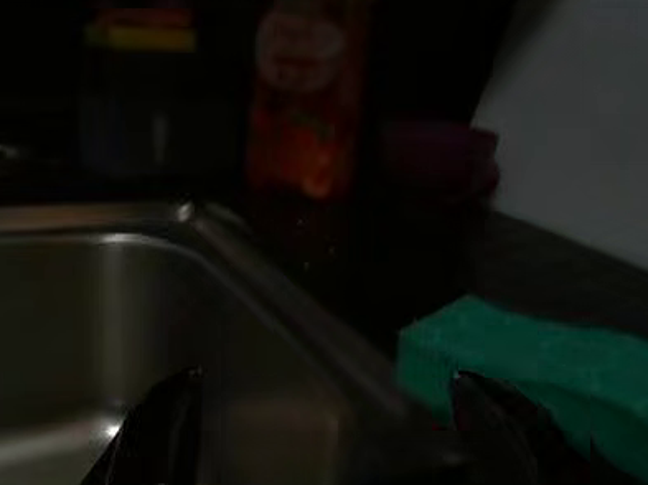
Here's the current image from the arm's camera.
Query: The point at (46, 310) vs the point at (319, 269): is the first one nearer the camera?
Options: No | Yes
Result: No
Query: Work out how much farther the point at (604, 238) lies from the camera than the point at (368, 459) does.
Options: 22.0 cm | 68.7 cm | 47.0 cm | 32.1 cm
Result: 22.0 cm
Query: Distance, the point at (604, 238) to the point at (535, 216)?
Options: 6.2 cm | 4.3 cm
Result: 6.2 cm
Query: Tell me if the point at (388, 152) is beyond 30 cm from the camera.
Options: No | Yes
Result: Yes
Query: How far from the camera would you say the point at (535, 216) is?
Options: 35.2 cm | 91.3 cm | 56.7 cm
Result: 56.7 cm
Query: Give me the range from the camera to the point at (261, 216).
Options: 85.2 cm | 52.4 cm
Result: 52.4 cm
